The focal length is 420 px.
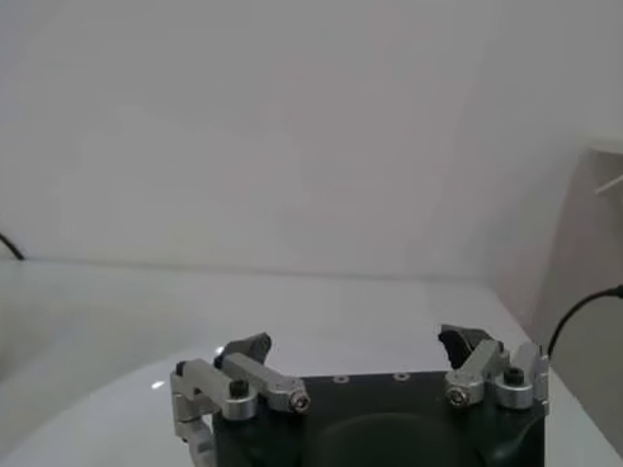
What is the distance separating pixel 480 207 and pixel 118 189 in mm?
528

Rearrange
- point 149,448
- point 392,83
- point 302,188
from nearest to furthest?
point 149,448 < point 392,83 < point 302,188

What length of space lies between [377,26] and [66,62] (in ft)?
1.38

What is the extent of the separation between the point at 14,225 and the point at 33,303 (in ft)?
0.66

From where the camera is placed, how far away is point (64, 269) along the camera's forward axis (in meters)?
0.65

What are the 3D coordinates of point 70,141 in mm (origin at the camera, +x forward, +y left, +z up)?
(619, 346, 132)

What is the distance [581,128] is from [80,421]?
25.08 inches

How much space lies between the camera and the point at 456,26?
0.52m

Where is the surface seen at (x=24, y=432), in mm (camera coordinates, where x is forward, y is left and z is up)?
(316, 212, -147)

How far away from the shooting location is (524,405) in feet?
0.44

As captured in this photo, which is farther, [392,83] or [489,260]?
[489,260]

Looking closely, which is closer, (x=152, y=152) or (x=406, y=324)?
(x=406, y=324)

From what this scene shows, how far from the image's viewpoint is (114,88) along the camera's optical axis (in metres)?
0.59

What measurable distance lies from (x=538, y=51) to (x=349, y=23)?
0.799ft

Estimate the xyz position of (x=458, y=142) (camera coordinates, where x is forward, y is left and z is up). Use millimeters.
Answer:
(561, -201, 123)

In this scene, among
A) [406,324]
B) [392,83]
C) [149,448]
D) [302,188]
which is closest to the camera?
[149,448]

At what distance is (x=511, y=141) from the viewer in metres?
0.55

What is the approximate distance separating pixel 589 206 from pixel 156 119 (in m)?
0.61

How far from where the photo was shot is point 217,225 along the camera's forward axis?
0.63 metres

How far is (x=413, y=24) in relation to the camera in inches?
20.66

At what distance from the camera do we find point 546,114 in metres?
0.54

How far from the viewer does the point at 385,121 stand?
0.56 metres
